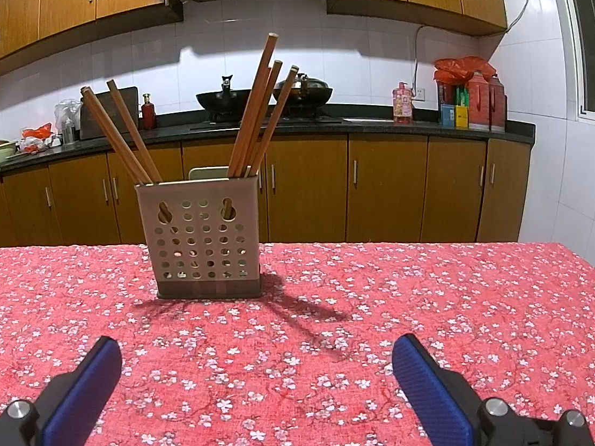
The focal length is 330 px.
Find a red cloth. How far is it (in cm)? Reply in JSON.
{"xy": [257, 444], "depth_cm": 20.4}
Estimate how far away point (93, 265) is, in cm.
48.1
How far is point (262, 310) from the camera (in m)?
0.36
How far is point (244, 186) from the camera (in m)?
0.33
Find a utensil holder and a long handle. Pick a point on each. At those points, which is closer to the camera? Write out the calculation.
Utensil holder: pixel (200, 226), depth ~ 35.2 cm
Long handle: pixel (147, 160), depth ~ 31.5 cm
Comparison: 31.5 < 35.2
Closer to the camera: long handle
